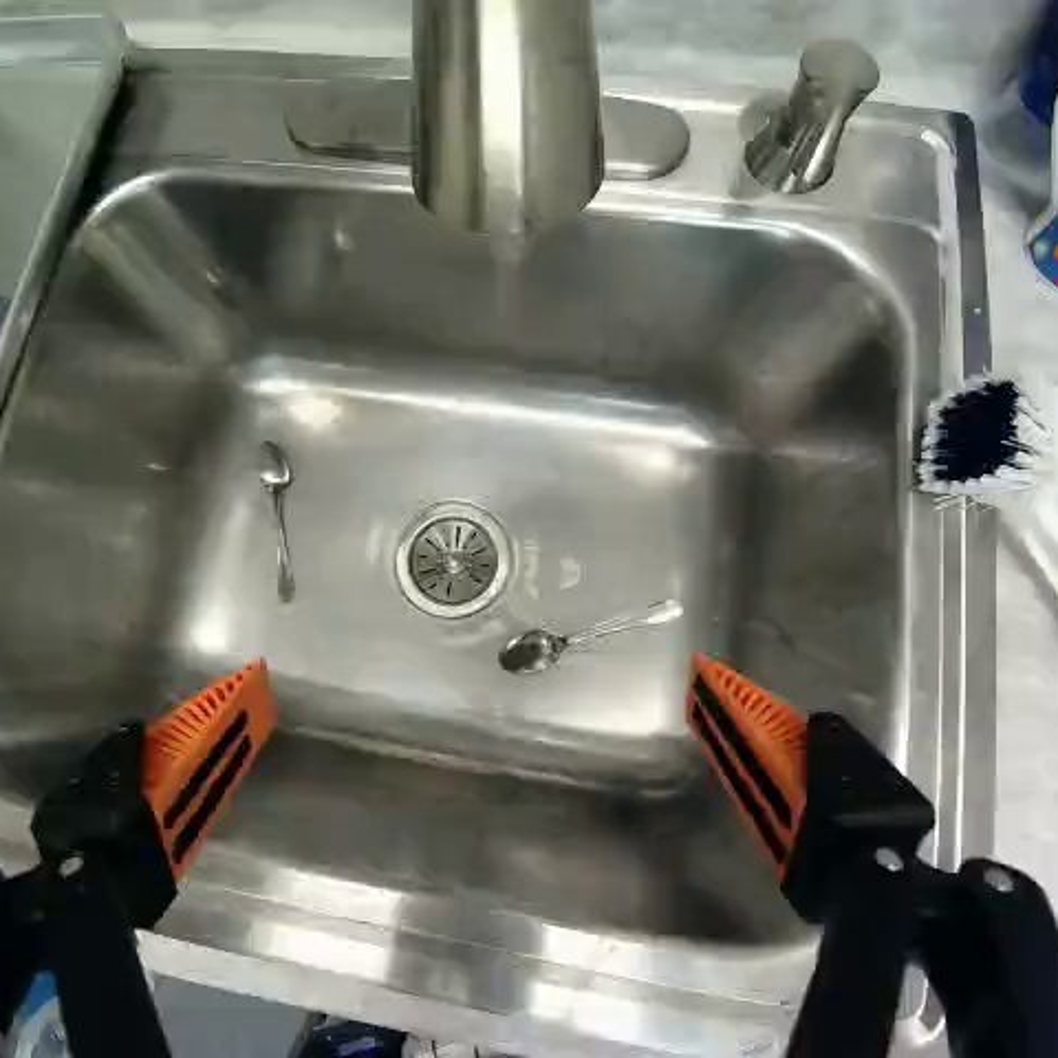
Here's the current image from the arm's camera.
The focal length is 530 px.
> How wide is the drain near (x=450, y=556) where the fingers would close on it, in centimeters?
Somewhere near 11.0 centimeters.
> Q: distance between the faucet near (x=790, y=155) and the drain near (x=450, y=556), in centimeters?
About 38.2 centimeters, straight-line.
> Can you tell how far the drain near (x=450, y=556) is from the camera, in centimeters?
It's 51.8 centimeters away.
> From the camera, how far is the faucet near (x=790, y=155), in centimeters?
30.8 centimeters, roughly.
